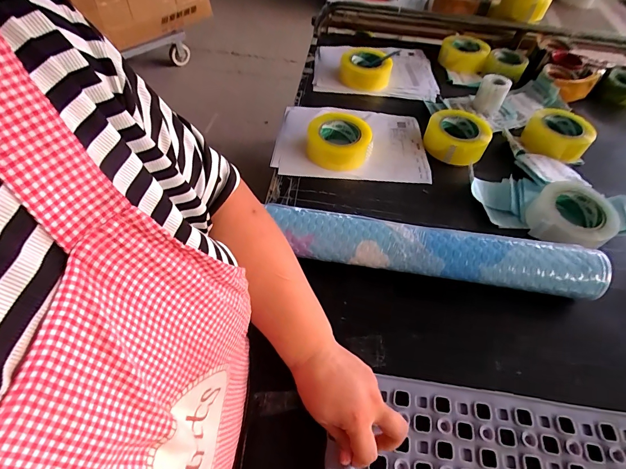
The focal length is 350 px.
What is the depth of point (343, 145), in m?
0.674
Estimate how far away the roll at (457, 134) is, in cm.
74.5
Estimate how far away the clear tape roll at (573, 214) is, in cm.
60.2
